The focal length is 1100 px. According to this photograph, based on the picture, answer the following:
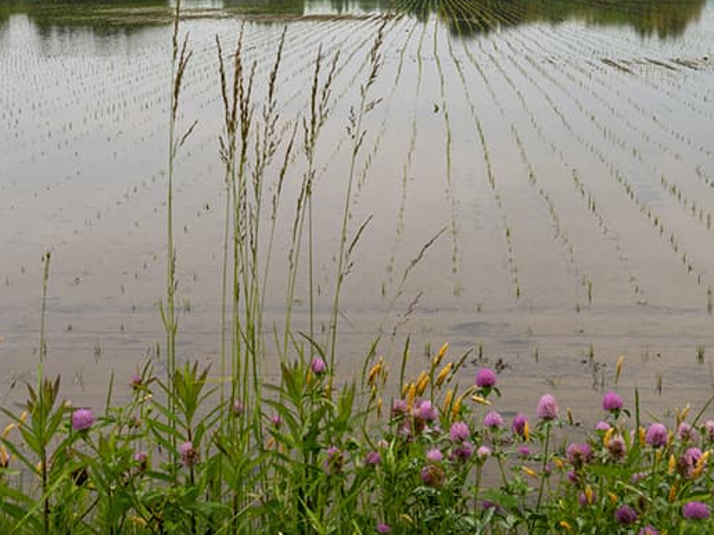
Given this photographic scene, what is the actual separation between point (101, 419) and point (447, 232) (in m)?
6.53

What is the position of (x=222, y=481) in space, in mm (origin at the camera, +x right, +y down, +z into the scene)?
(-415, 660, 3381)

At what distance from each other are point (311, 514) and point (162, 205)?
7.93 meters

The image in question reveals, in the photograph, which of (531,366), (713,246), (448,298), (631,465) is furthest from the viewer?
(713,246)

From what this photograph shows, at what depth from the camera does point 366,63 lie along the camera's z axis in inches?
856

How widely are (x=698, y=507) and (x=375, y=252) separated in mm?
6014

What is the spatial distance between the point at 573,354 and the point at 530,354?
0.24 m

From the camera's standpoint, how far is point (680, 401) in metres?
5.71

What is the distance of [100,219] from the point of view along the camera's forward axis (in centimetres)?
986

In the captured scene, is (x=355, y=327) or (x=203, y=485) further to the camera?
(x=355, y=327)

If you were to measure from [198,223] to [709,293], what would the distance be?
433 centimetres

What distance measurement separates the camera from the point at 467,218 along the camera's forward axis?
385 inches

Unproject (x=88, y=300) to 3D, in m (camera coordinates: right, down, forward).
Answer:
(-1.84, 0.22, 7.41)

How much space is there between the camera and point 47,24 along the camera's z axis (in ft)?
124

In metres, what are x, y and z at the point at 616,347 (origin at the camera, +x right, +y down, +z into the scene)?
(1.51, 0.46, 6.54)

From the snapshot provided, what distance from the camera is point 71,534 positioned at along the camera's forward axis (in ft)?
9.38

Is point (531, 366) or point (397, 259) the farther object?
point (397, 259)

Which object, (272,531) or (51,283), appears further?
(51,283)

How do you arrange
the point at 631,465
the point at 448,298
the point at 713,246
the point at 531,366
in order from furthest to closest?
the point at 713,246, the point at 448,298, the point at 531,366, the point at 631,465

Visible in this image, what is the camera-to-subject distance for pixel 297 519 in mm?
3030

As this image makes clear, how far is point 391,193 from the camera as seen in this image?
10.9 m

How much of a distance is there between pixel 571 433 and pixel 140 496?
9.42ft

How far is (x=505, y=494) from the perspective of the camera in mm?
2906
